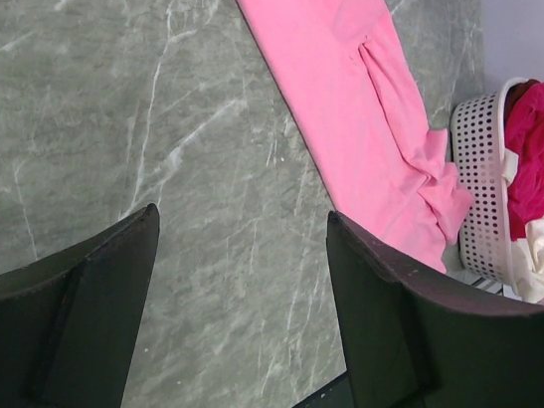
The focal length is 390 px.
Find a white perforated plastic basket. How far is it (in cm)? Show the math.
Pixel: (478, 118)
Endpoints: (477, 274), (488, 95)
Size in the image = √((488 - 477)² + (274 - 95)²) = 179 px
Physical size ≈ 29.4 cm
Distance from the camera = focal length × physical size / size in the image = 390 × 29.4 / 179 = 64.1 cm
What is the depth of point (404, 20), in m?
0.56
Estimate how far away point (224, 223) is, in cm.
34.4
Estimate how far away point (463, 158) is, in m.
0.63
